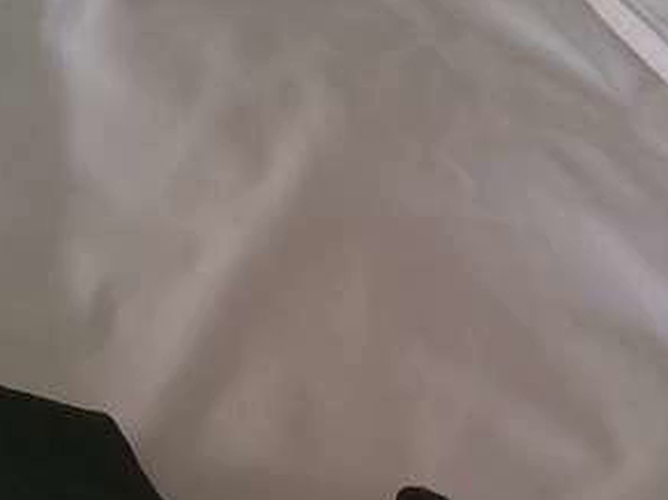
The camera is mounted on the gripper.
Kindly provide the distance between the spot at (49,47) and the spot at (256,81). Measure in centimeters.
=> 8.9 centimeters
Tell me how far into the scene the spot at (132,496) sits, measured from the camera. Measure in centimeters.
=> 21.6 centimeters
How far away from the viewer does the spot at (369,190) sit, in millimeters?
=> 326 millimeters
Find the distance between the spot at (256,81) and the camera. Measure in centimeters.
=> 37.8 centimeters
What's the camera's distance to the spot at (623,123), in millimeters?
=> 404 millimeters
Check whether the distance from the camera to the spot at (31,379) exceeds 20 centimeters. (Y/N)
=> Y
